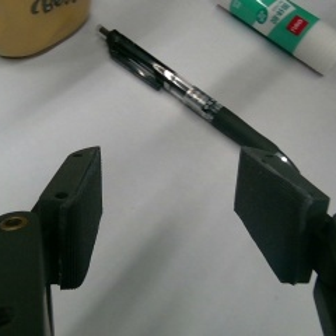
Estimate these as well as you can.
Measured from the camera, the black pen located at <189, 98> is eighteen centimetres away.
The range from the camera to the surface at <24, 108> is seventeen centimetres.
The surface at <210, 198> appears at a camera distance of sixteen centimetres.
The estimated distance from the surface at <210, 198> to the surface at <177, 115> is five centimetres.
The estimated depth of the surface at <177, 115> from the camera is eighteen centimetres.
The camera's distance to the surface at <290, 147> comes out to eighteen centimetres.
